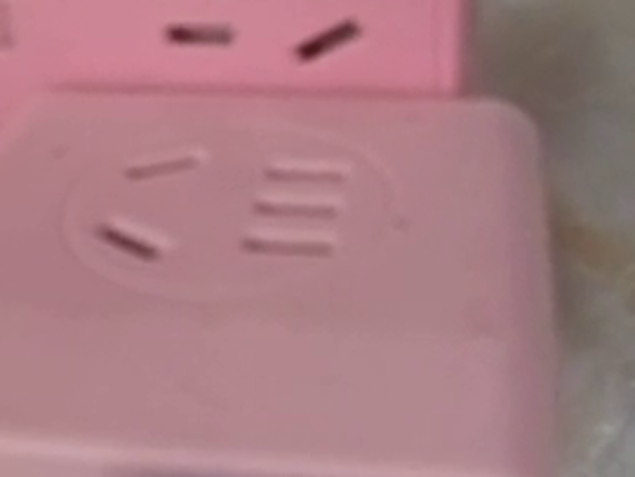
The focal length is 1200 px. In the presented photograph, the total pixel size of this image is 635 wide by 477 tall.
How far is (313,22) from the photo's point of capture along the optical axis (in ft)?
0.403

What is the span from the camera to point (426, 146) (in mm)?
114

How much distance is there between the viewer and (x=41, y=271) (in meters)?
0.097

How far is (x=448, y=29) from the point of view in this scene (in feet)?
0.399

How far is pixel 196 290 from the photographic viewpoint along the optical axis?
0.307 feet

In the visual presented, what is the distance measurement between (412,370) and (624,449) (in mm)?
161

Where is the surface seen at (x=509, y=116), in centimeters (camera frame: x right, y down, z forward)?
(1.9, -1.2, 12.1)

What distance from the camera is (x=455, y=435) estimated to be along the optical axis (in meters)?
0.079

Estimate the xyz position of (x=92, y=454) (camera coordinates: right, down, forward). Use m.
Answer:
(-0.015, 0.014, 0.079)

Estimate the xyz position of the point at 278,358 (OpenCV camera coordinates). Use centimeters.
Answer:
(-0.3, 0.9, 8.6)

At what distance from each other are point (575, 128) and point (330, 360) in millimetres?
188

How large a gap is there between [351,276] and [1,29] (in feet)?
0.186

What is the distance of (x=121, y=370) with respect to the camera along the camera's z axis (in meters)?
0.086

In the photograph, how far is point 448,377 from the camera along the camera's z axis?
0.084 meters

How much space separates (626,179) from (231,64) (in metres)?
0.149

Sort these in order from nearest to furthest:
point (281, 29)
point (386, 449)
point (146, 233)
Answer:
point (386, 449), point (146, 233), point (281, 29)

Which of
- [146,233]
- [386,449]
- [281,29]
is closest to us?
[386,449]

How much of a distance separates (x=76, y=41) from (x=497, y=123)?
4.6cm

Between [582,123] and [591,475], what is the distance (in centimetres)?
7.7

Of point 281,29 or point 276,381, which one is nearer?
point 276,381

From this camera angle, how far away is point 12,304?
9.3 cm
